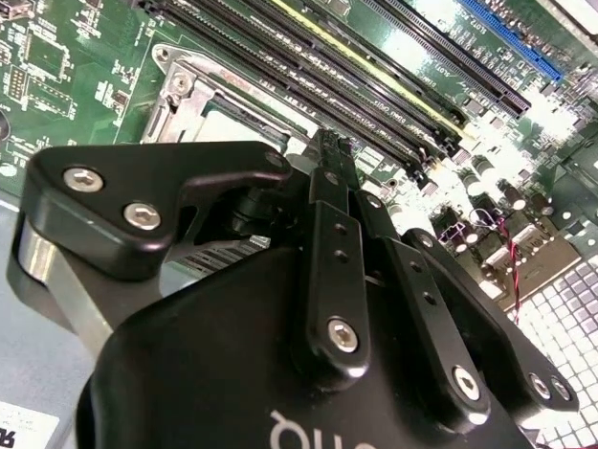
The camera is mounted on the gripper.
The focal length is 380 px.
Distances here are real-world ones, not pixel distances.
Q1. Please determine how far apart the spot at column 111, row 11 and the spot at column 37, row 48 are. A rough figure will do. Say it as you would aloud.
A1. four centimetres

Q2. Can you tell how far the spot at column 111, row 11 is from the camera? A rough figure will do. Say it as you would aloud.
A2. sixteen centimetres

Q3. What depth does the camera see the spot at column 592, row 80 at? A rough figure will do. Say it as you would aloud.
A3. seventeen centimetres

